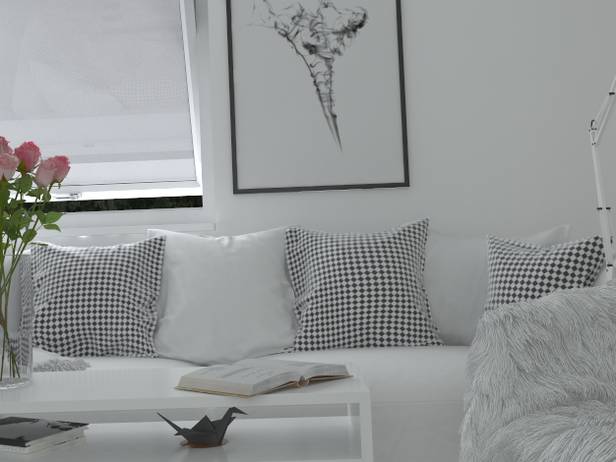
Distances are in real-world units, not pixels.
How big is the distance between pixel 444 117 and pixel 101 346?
1653mm

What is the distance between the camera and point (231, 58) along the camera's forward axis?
3580 millimetres

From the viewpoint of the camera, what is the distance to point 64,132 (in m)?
3.96

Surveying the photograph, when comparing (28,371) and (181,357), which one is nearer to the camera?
(28,371)

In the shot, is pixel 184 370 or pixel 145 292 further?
pixel 145 292

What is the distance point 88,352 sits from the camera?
303 centimetres

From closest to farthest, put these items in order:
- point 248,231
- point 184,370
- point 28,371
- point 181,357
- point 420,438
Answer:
point 28,371 < point 184,370 < point 420,438 < point 181,357 < point 248,231

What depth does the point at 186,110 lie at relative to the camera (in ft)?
12.9

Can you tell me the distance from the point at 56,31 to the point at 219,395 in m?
2.45

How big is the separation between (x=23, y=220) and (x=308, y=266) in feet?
4.53

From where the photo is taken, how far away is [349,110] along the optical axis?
3.59 metres

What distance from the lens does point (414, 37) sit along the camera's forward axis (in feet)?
11.8

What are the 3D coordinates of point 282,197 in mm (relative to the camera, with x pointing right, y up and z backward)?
(-104, 140, -3590)

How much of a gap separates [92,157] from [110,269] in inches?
43.5

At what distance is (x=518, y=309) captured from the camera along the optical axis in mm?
1861

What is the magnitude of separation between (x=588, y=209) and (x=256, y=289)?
1.46m

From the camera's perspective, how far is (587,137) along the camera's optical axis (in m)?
3.62

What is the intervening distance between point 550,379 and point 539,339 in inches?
3.2

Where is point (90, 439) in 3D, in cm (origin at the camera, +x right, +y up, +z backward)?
(-52, -50, -206)

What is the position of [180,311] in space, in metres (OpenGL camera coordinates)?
(-0.44, -0.28, -3.01)

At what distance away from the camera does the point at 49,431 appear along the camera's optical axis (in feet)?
6.47

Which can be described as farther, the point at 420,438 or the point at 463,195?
the point at 463,195

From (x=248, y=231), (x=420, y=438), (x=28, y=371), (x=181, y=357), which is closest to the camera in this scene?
(x=28, y=371)
